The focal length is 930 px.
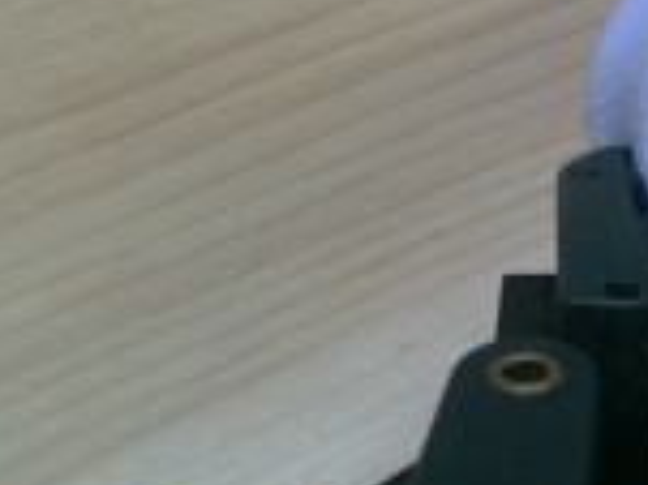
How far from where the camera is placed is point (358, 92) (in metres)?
0.21

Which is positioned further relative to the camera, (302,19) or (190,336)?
(302,19)

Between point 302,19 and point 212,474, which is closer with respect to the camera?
point 212,474

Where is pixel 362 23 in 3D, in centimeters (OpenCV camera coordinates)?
(0.9, -5.2, 22.0)

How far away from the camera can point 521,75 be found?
21.1cm

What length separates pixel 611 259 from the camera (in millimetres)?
79

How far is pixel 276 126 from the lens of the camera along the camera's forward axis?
0.21 metres

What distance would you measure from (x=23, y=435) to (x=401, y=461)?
2.63 inches

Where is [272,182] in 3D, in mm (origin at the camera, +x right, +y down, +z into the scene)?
(-10, -13, 203)

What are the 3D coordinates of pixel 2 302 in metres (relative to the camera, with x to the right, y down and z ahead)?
(-0.059, 0.011, 0.196)

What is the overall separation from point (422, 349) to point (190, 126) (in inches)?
2.79

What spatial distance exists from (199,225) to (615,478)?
13.6cm

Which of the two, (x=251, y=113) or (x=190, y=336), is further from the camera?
(x=251, y=113)

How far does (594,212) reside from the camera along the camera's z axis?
8.7cm

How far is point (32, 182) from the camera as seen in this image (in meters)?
0.21

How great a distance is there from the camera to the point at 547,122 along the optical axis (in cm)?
20.5

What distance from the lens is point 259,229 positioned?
0.20 meters

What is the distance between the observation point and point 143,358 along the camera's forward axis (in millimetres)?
189

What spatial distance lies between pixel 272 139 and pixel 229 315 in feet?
0.13

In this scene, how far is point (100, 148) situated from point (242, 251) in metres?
0.04

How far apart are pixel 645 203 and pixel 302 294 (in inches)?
4.30
